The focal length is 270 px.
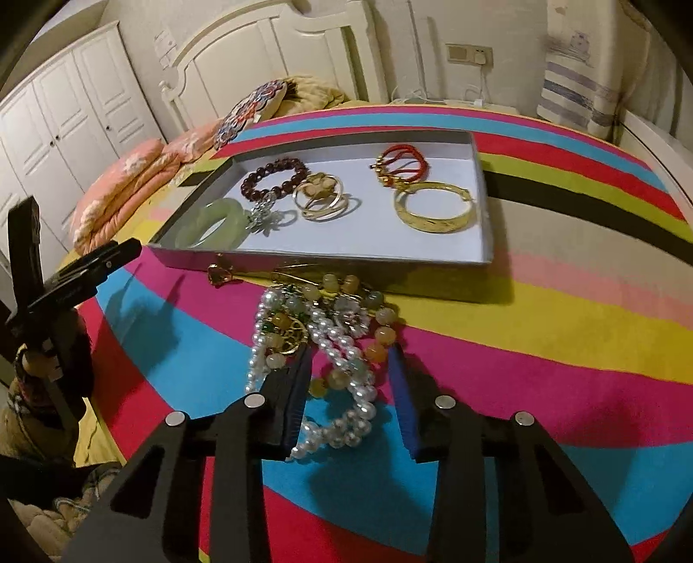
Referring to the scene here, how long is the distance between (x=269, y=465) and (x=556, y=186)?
1.006ft

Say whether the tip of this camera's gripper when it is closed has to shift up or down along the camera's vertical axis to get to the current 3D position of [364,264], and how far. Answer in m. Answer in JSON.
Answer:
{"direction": "up", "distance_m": 0.048}

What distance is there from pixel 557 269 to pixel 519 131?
10.02 inches

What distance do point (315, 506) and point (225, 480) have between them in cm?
7.5

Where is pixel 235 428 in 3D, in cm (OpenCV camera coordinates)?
(-3.1, 3.9, 6.2)

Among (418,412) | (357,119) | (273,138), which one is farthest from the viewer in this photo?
(273,138)

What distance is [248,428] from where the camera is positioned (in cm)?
6.3

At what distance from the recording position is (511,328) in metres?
0.123

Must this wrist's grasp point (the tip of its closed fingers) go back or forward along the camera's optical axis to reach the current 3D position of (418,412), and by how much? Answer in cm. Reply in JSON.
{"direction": "back", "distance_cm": 5.9}

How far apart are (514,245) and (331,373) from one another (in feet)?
0.467

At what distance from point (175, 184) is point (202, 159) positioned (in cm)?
20.0

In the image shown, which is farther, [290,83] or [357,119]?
[290,83]

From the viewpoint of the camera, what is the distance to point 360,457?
0.340 ft

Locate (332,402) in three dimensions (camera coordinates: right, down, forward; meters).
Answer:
(-0.008, 0.057, 0.122)

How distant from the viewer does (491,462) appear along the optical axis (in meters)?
0.087

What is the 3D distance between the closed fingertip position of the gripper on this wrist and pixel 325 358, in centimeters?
1.6

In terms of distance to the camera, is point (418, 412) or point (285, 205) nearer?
point (418, 412)

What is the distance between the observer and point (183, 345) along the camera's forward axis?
0.166m

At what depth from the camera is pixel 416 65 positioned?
749mm

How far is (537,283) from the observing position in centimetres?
13.4

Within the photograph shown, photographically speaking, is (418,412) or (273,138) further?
(273,138)

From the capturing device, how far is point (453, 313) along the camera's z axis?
0.138m

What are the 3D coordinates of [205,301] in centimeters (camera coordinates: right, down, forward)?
(-11.1, 1.1, 18.7)

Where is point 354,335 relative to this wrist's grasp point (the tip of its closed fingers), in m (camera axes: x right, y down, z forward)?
(0.002, -0.011, 0.009)

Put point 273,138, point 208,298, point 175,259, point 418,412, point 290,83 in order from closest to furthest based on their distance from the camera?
point 418,412 < point 208,298 < point 175,259 < point 273,138 < point 290,83

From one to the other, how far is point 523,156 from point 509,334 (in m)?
0.223

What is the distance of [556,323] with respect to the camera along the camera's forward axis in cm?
11.6
